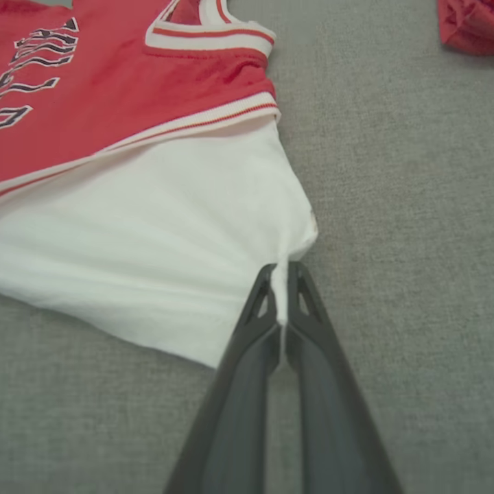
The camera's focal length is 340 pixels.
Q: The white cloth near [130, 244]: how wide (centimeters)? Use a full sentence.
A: Measured across, the white cloth near [130, 244] comes to 12.4 centimeters.
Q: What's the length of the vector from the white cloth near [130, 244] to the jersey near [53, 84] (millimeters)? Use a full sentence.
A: Measured point to point, the white cloth near [130, 244] and the jersey near [53, 84] are 146 millimeters apart.
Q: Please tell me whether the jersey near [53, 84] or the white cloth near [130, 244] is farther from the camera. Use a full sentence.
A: In this photo, of the jersey near [53, 84] and the white cloth near [130, 244], the more distant one is the jersey.
